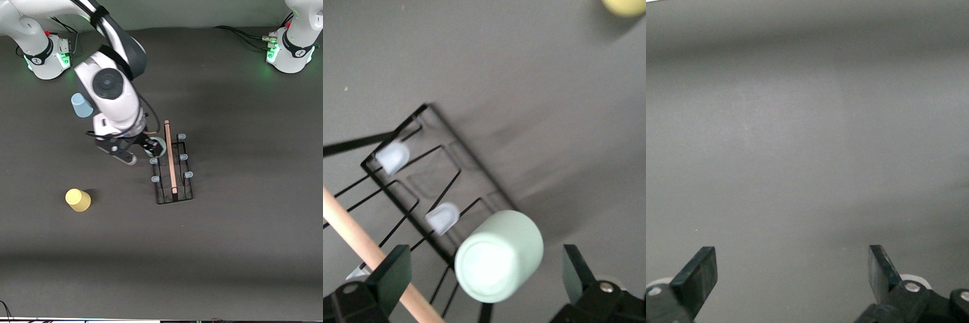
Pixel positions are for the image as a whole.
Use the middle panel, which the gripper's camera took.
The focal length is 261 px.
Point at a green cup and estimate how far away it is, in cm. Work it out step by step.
Pixel: (498, 256)
Edge pixels: (474, 231), (524, 282)
Apparent span = √((524 - 474)² + (282 - 231)²) = 71 px
Actual span ≈ 6.3 cm
Distance from the camera = focal length × actual span / apparent span = 261 × 6.3 / 71 = 23.2 cm
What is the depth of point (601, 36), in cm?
31.1
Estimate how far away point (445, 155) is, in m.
0.354
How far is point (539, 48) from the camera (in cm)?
31.9
